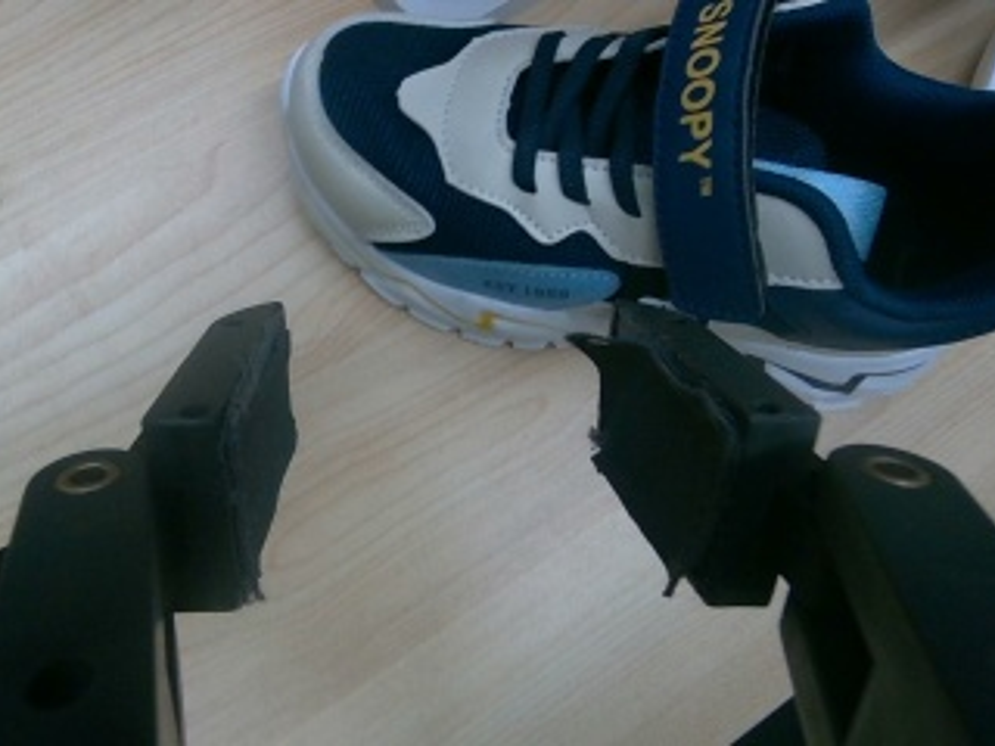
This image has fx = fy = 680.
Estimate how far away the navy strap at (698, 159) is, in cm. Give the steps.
Real size ≈ 2.0 cm
Endpoints: (654, 158), (750, 161)
Size in pixels = √((750 - 654)² + (161 - 158)²) = 96 px
Distance = focal length · real size / size in pixels = 680 · 2.0 / 96 = 14.2 cm
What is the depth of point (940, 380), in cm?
24.3
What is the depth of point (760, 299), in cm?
16.0
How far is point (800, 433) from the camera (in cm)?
7.7
